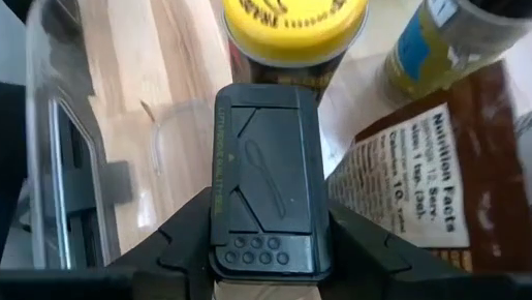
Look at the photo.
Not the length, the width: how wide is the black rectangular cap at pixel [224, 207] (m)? The real-world width of the black rectangular cap at pixel [224, 207] is close to 0.028 meters.
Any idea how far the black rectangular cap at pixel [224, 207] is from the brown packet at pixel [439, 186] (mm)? The vector from the black rectangular cap at pixel [224, 207] to the brown packet at pixel [439, 186] has a length of 60 millimeters.
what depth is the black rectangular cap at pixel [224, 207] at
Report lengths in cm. The z-distance from the camera to the black rectangular cap at pixel [224, 207] is 8.1 centimeters.
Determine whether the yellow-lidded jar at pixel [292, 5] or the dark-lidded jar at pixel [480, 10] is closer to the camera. Between the yellow-lidded jar at pixel [292, 5] and the dark-lidded jar at pixel [480, 10], the one more in the foreground is the yellow-lidded jar.
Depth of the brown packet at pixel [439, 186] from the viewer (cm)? In this image, the depth of the brown packet at pixel [439, 186] is roughly 9.2 centimeters.
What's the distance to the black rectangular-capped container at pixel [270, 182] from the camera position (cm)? Along the camera's viewing axis, the black rectangular-capped container at pixel [270, 182] is 8.4 centimeters out.
